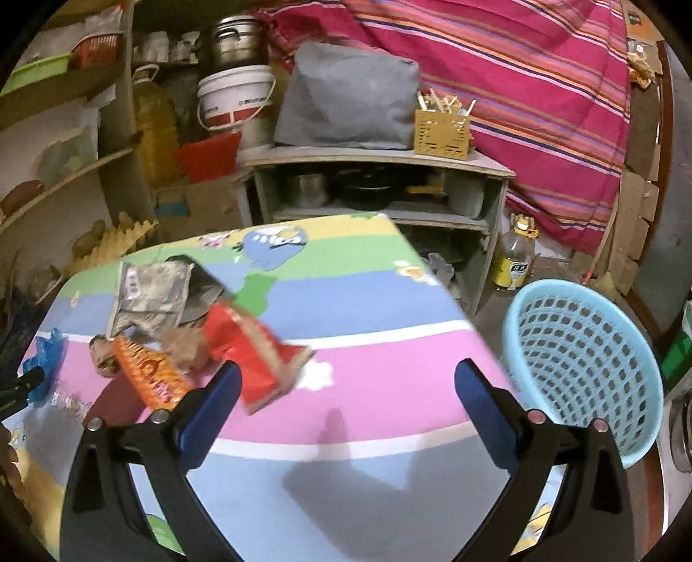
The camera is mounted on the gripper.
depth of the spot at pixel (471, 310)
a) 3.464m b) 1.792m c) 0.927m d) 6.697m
c

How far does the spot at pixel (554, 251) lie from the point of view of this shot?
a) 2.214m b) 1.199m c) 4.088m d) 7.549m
b

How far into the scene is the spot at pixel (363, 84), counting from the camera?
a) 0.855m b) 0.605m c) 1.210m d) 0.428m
b

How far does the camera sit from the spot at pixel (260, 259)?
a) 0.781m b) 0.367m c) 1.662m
b

